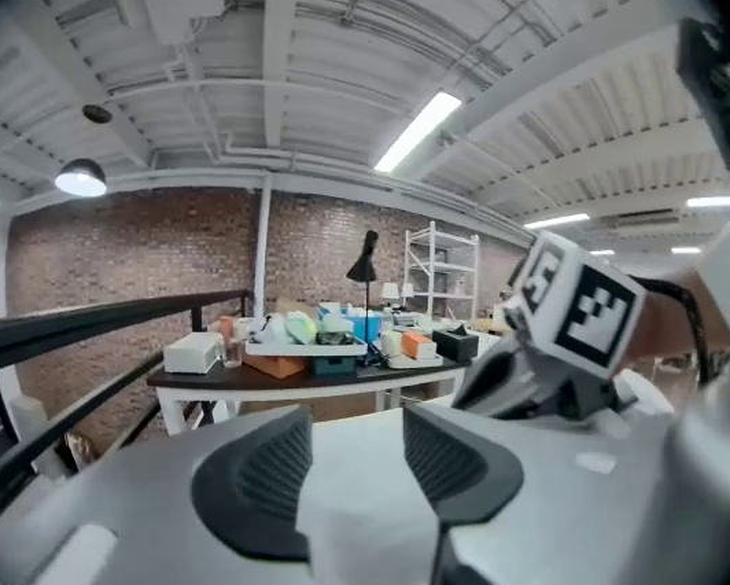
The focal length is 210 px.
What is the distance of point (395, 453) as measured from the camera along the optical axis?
0.300m

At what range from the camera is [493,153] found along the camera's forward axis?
233.2 cm

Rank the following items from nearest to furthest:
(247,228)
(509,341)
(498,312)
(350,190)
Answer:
(509,341) → (498,312) → (247,228) → (350,190)

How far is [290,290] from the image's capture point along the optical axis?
263.8cm

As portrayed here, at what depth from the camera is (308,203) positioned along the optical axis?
8.922ft

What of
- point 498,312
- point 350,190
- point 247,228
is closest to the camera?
point 498,312

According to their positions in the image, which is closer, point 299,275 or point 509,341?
point 509,341

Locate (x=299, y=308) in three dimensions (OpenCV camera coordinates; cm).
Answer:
(-31.7, 7.6, 98.0)

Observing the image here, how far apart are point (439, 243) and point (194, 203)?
361.1 centimetres

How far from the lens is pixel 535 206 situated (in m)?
3.548

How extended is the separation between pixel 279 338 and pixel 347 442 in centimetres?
37.0

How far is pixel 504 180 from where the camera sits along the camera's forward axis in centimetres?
291.4

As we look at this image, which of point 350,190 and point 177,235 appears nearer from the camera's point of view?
point 177,235

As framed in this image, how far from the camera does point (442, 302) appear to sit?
11.834 feet

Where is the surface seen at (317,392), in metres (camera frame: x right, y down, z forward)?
(-0.146, 0.312, 0.598)

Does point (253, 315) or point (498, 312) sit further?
point (253, 315)

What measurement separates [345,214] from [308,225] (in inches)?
22.31

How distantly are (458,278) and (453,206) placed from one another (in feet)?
4.123

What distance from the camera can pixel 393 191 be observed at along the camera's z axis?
10.350 feet

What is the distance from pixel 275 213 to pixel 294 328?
97.17 inches

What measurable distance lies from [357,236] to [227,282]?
1.894m

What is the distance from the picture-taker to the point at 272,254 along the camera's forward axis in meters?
2.554

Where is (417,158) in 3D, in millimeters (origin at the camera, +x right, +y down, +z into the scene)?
(725, -1804, 2531)
